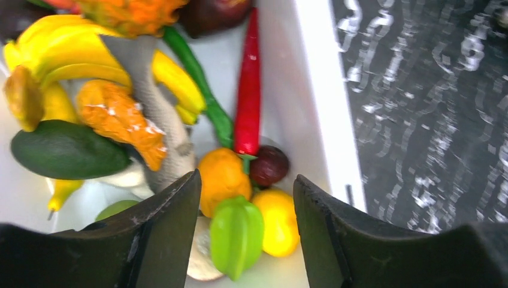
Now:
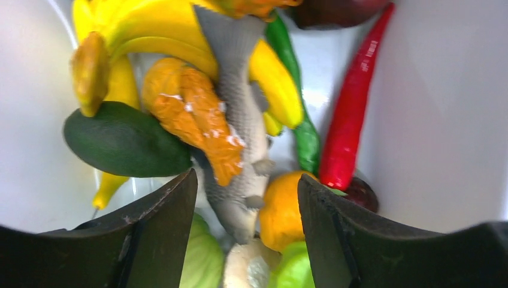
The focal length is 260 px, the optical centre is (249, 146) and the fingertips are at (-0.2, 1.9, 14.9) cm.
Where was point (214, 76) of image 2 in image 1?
[131, 86]
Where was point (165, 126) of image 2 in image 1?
[97, 131]
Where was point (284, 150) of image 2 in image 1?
[208, 136]
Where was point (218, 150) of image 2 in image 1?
[141, 140]
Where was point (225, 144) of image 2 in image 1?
[145, 134]
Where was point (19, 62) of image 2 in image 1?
out of view
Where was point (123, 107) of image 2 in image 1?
[60, 122]
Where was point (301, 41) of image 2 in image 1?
[201, 48]
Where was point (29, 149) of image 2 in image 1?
out of view
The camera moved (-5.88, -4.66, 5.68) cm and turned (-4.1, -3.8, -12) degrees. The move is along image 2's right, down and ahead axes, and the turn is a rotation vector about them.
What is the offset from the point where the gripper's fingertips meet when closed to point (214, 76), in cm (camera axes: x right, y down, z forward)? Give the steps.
Match in image 1: (131, 86)
Lens distortion: small
Without the rotation = (131, 86) rotated by (4.1, 3.8, 12) degrees = (165, 46)
Parallax in x = 165 - 214 = -49 px
Pixels from centre = 165 - 249 = -84 px
Depth = (focal length × move right - pixels from centre × move ahead) / parallax = (260 × (-5.88) - (-84) × 5.68) / (-49) = (-1528.8 - (-477.12)) / (-49) = -1051.68 / (-49) = 21.5 cm
Right of the camera = (x - centre x) × depth / focal length = (214 - 249) × 21.5 / 260 = -2.9 cm
Down from the camera = (y - centre y) × depth / focal length = (76 - 146) × 21.5 / 260 = -5.8 cm
Offset = (right, down, depth) - fingertips = (-2.9, -5.8, 21.5) - (-0.2, 1.9, 14.9) = (-2.7, -7.7, 6.6) cm
Is that point where the fingertips would close? no
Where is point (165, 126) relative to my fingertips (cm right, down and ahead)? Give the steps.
Match in image 1: (97, 131)
Lens distortion: small
Without the rotation = (97, 131) rotated by (4.1, 3.8, 12) degrees = (126, 84)
Parallax in y = 84 - 126 = -42 px
Pixels from centre = 84 - 146 = -62 px
Depth = (focal length × move down - pixels from centre × move ahead) / parallax = (260 × (-4.66) - (-62) × 5.68) / (-42) = (-1211.6 - (-352.16)) / (-42) = -859.44 / (-42) = 20.5 cm
Right of the camera = (x - centre x) × depth / focal length = (165 - 249) × 20.5 / 260 = -6.6 cm
Down from the camera = (y - centre y) × depth / focal length = (126 - 146) × 20.5 / 260 = -1.6 cm
Offset = (right, down, depth) - fingertips = (-6.6, -1.6, 20.5) - (-0.2, 1.9, 14.9) = (-6.4, -3.5, 5.6) cm
Is that point where the fingertips would close? no
